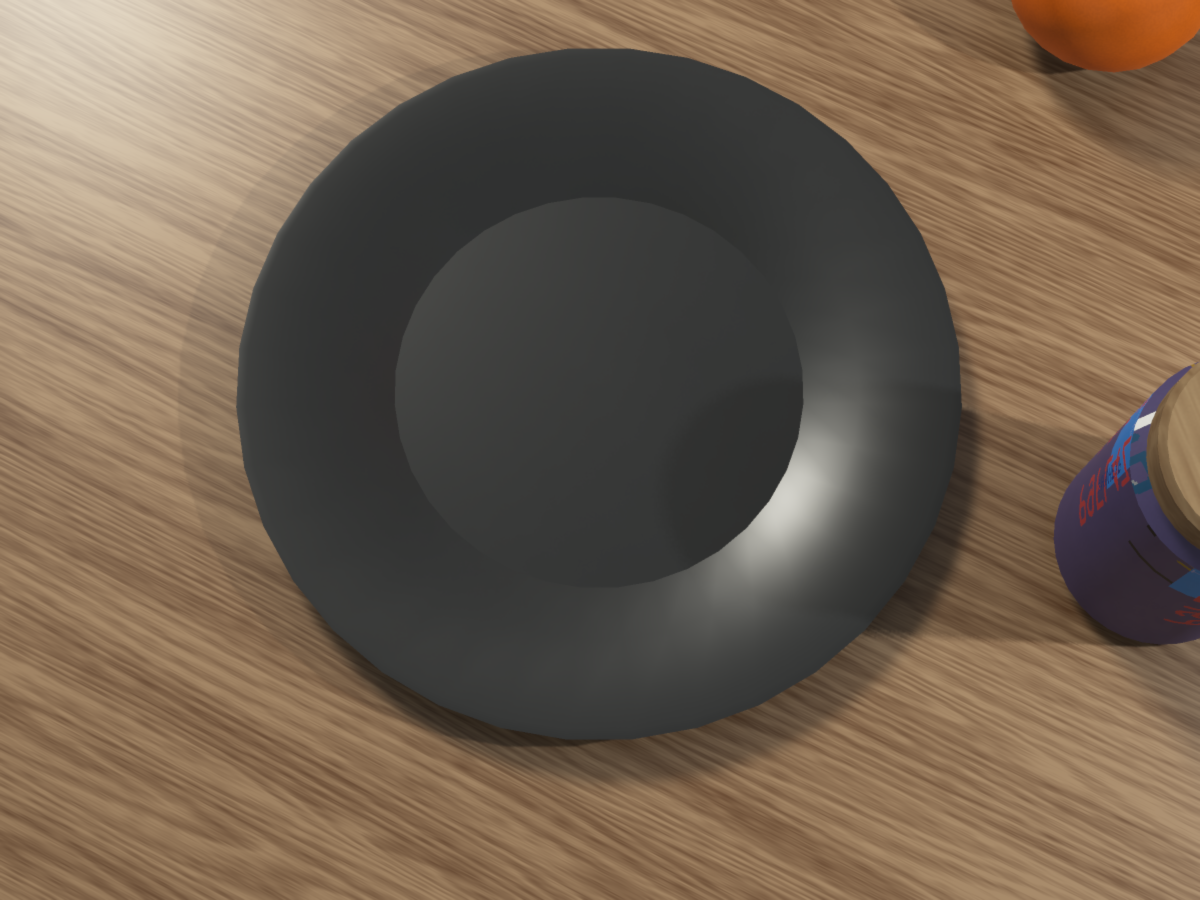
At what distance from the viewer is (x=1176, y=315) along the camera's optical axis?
637 mm

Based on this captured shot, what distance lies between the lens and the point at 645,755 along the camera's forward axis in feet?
1.963

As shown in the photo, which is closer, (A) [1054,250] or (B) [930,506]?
(B) [930,506]

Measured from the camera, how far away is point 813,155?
25.07 inches

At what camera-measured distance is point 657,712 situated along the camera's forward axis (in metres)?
0.587

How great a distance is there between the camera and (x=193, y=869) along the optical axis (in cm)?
58.9

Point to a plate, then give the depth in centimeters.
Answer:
(599, 393), 62.5 centimeters

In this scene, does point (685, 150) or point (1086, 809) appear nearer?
point (1086, 809)

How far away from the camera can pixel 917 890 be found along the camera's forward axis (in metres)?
0.587

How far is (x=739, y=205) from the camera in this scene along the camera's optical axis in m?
0.638

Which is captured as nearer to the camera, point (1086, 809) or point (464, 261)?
point (1086, 809)

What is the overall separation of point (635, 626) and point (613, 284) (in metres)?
0.115

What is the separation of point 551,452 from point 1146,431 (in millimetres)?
190

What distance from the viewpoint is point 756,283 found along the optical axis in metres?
0.635

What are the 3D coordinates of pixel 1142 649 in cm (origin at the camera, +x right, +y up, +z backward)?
(17.0, -6.3, -60.7)

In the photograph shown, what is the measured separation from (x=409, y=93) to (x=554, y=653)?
20.0cm

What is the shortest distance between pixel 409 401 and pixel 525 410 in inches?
1.48

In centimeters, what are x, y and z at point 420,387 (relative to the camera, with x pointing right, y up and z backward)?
(-5.8, 2.0, -62.6)
